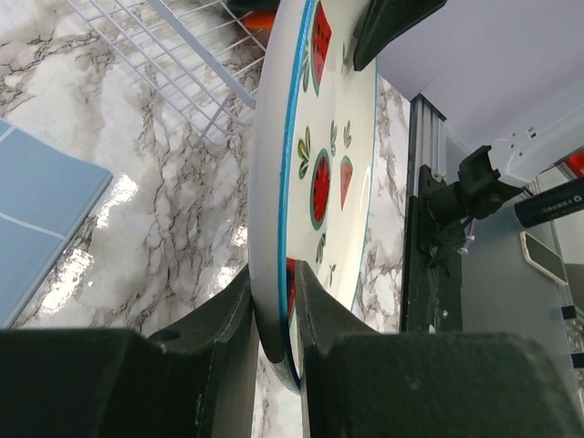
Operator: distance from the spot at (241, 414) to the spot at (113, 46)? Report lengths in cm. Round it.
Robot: Approximately 40 centimetres
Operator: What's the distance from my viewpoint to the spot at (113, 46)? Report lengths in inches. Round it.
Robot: Approximately 14 inches
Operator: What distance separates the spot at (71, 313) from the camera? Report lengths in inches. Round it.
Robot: Approximately 10 inches
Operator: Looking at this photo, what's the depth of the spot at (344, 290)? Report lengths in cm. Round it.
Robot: Approximately 25 centimetres
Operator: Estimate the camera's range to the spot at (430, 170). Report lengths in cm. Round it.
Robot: Approximately 68 centimetres
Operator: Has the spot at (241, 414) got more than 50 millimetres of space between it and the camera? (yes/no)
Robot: Yes
